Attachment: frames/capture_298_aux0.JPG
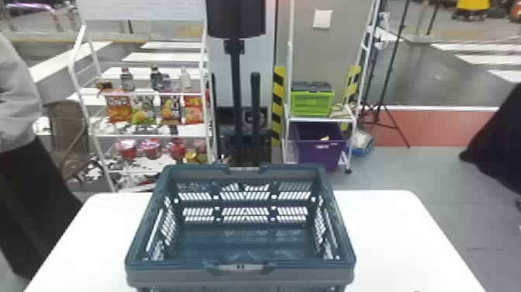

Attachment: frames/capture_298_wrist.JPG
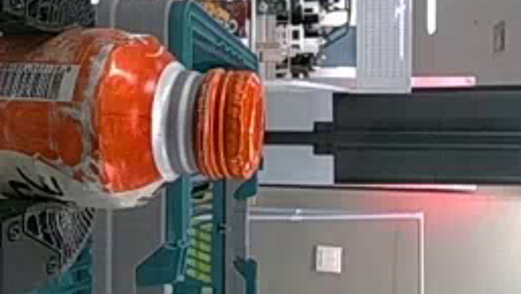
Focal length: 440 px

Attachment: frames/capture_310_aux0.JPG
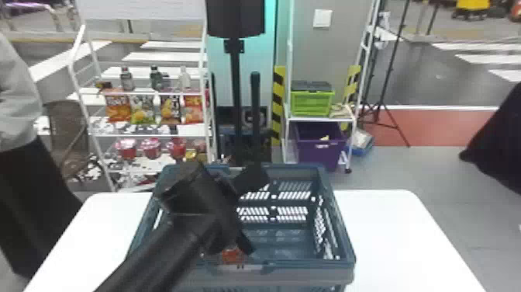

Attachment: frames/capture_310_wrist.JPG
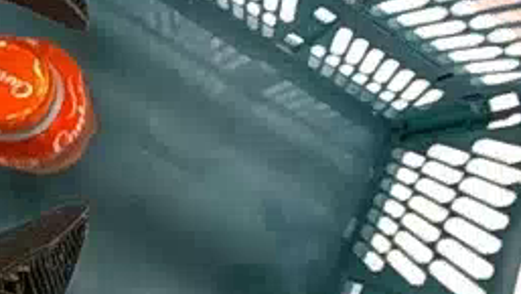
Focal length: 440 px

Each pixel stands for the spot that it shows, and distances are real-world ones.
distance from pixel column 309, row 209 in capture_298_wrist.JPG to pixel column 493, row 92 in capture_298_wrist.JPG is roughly 3.5 feet
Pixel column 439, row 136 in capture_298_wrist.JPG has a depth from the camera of 4.6 feet.
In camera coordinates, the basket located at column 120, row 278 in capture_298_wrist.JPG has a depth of 0.9 feet.
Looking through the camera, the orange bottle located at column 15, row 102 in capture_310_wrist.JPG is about 0.6 feet away.
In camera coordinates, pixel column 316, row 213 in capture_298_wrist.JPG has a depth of 7.0 feet.
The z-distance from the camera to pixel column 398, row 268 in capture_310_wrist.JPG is 0.9 feet.
